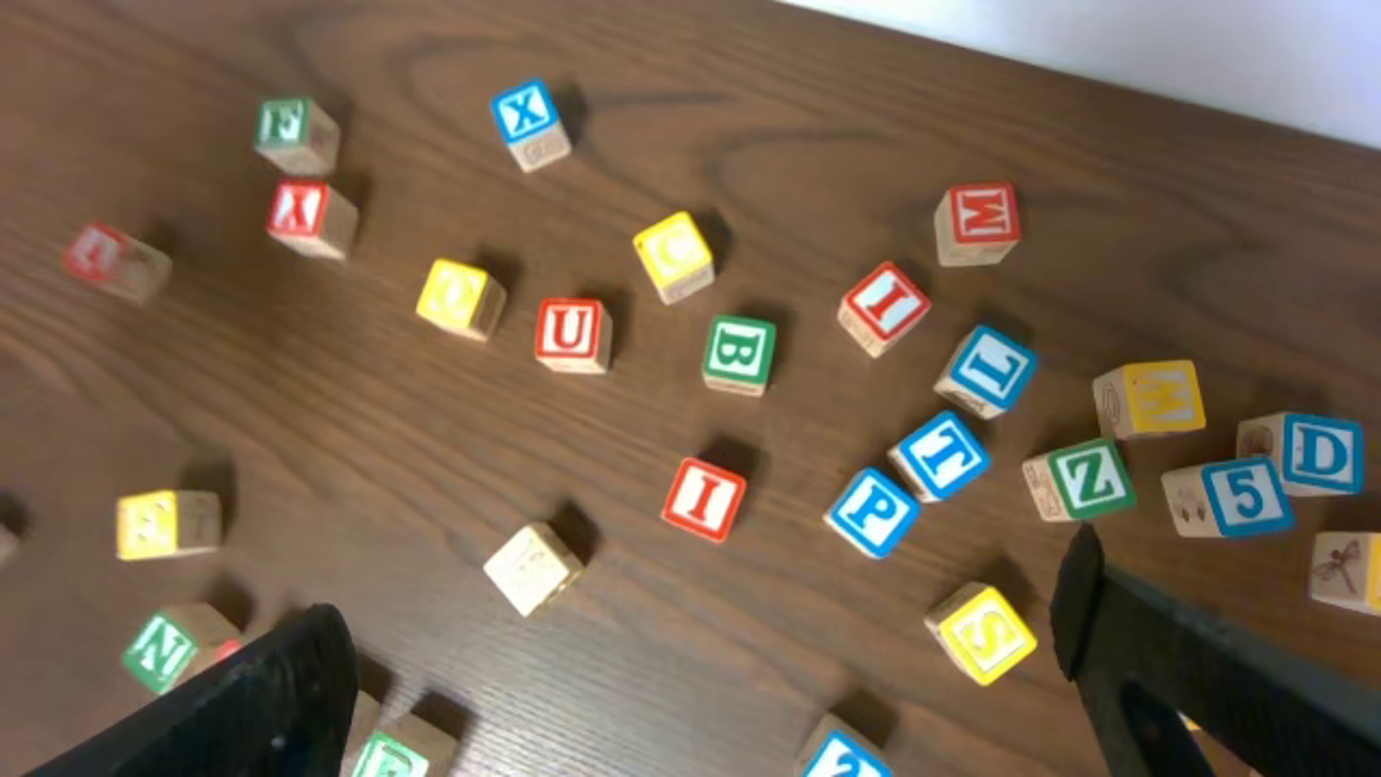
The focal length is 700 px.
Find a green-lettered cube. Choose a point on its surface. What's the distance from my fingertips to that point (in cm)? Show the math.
Where the fingertips would meet: pixel (682, 642), depth ≈ 9.5 cm
Green-lettered cube: pixel (741, 344), depth ≈ 32.7 cm
Ahead = object depth - fingertip depth = 32.7 - 9.5 = 23.2 cm
Right of the fingertips ≈ 2.7 cm
Down from the fingertips ≈ -5.4 cm
Distance = √(ahead² + right² + down²) = √(23.2² + 2.7² + (-5.4)²) = 24.0 cm
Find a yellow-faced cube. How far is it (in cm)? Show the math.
Location: (674, 251)
Edges: (660, 224), (693, 291)
Size in the image = √((693 - 660)² + (291 - 224)²) = 75 px
True size ≈ 3.7 cm
Depth = focal length × true size / size in the image = 700 × 3.7 / 75 = 34.5 cm
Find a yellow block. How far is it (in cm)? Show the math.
Location: (454, 292)
Edges: (440, 324), (463, 266)
Size in the image = √((463 - 440)² + (324 - 266)²) = 62 px
True size ≈ 3.1 cm
Depth = focal length × true size / size in the image = 700 × 3.1 / 62 = 35.0 cm
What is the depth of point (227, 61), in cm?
43.0
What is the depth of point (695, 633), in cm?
33.3
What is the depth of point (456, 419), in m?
0.368
